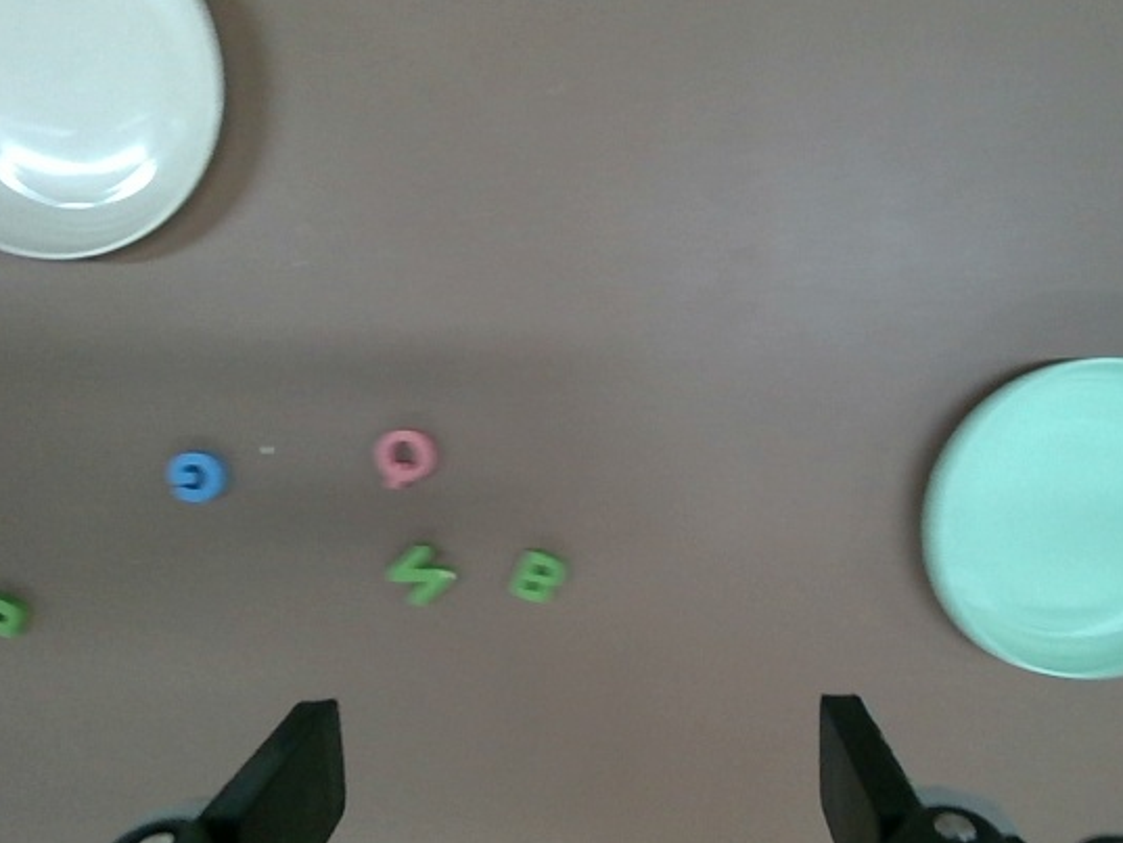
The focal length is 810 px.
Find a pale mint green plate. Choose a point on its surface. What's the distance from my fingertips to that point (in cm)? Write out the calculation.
Where the fingertips would meet: at (581, 712), depth: about 16.4 cm
Pale mint green plate: at (1096, 519), depth: about 49.8 cm
Ahead = object depth - fingertip depth = 49.8 - 16.4 = 33.4 cm
Right of the fingertips: about 29.8 cm
Down from the fingertips: about 0.4 cm
Total distance = sqrt(ahead^2 + right^2 + down^2) = sqrt(33.4^2 + 29.8^2 + 0.4^2) = 44.8 cm
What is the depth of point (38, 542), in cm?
51.0
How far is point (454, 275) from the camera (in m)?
0.483
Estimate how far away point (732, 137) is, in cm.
47.0
